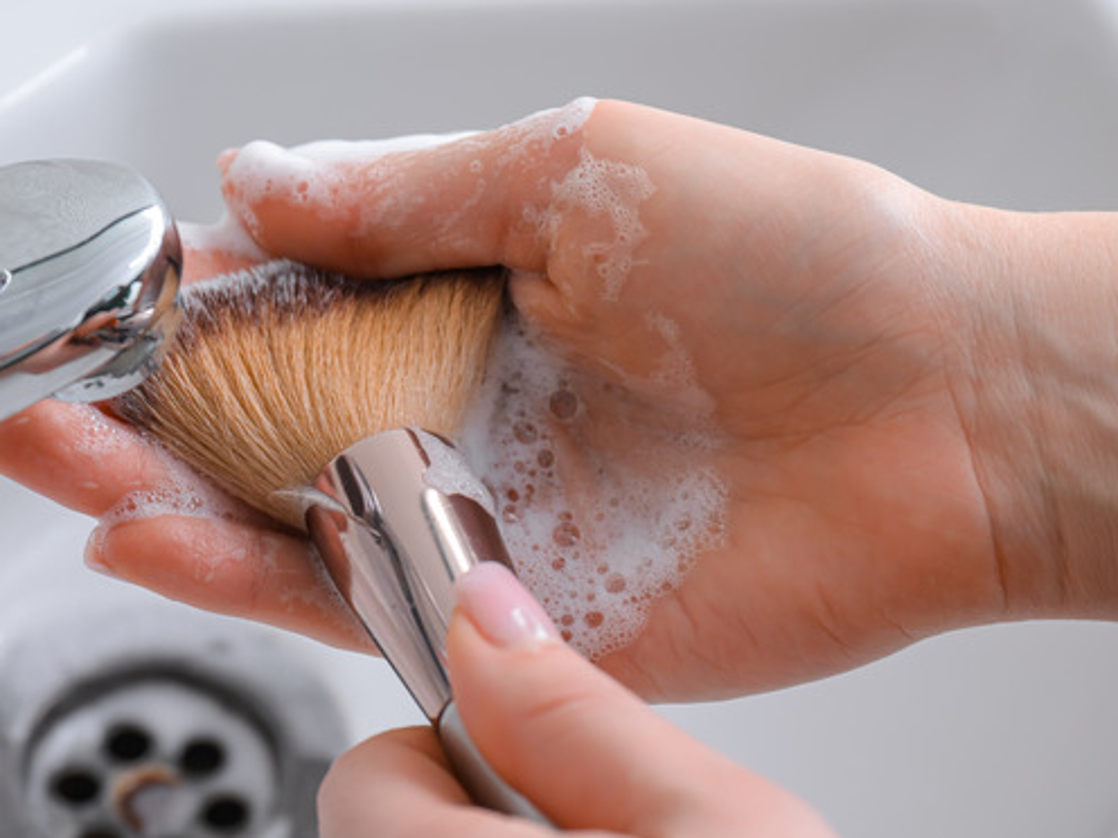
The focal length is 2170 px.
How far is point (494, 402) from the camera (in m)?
0.39
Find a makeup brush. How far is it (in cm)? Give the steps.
Pixel: (348, 442)
Endpoints: (258, 266), (537, 816)
Size in pixels = √((537 − 258)² + (816 − 266)²) = 617 px
Real size ≈ 10.0 cm
Depth = focal length × real size / size in pixels = 2170 × 10.0 / 617 = 35.2 cm
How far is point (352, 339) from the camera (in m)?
0.36
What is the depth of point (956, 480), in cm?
35.3
